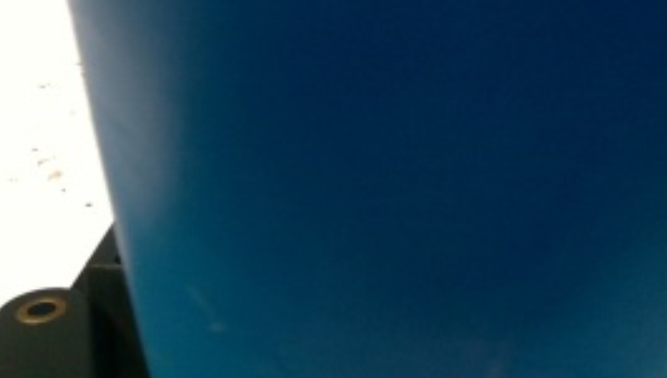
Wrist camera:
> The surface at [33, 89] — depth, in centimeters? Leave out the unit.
23.9
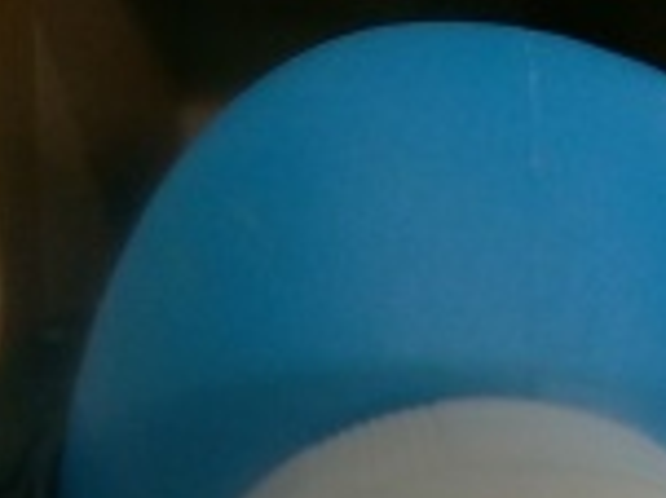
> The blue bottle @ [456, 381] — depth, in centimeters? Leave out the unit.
6.9
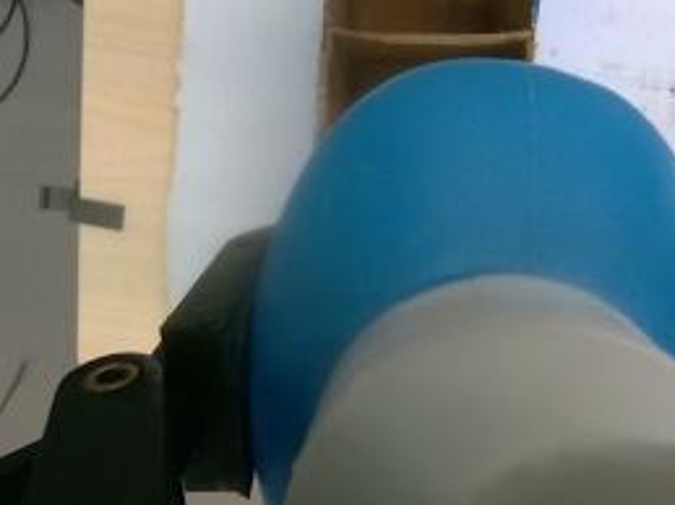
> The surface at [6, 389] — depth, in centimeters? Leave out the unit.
130.4
